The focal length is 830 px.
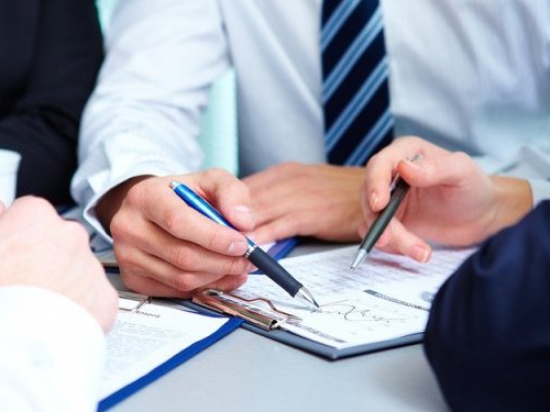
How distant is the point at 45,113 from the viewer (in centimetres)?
127

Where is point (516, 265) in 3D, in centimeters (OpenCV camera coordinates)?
(15, 4, 52)

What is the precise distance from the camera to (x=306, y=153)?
135 centimetres

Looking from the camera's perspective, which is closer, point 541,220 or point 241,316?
point 541,220

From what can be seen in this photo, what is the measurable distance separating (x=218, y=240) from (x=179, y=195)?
0.23 feet

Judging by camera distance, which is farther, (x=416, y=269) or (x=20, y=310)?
(x=416, y=269)

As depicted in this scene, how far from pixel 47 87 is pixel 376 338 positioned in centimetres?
84

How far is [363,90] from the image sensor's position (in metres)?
1.21

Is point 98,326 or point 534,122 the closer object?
point 98,326

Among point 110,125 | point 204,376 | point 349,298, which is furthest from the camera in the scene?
point 110,125

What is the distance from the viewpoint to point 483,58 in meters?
1.22

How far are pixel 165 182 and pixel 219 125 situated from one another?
736mm

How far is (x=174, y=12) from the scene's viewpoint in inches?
51.0

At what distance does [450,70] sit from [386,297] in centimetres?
57

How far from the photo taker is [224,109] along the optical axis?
150 centimetres

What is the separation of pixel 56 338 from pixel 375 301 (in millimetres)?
343

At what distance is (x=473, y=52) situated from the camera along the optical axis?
122cm

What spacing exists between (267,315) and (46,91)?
746 millimetres

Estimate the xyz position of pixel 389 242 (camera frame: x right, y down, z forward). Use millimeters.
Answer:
(118, 37, 865)

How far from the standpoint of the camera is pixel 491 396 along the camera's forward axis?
1.74 ft

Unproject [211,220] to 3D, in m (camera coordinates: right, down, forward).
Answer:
(-0.06, 0.01, 0.75)

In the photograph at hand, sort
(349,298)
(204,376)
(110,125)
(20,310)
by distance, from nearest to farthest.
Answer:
(20,310)
(204,376)
(349,298)
(110,125)

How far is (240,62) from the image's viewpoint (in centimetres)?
136
